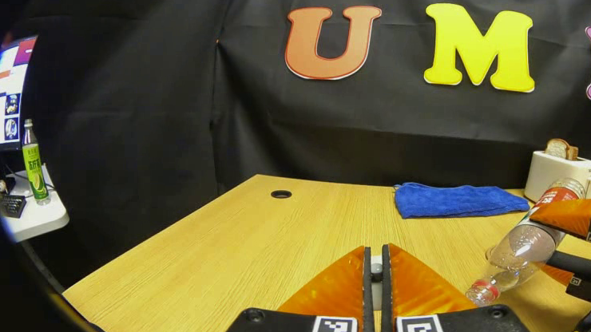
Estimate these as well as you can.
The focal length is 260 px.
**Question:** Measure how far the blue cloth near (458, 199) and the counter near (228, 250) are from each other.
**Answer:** roughly 48.3 centimetres

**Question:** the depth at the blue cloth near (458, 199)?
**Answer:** roughly 47.3 centimetres

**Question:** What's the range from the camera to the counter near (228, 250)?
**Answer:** roughly 36.6 centimetres

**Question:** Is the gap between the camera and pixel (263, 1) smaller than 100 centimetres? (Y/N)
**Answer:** Y

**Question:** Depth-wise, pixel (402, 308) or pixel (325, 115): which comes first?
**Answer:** pixel (402, 308)

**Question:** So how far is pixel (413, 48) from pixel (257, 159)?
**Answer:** roughly 58.9 centimetres

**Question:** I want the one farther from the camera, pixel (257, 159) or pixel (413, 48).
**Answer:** pixel (257, 159)

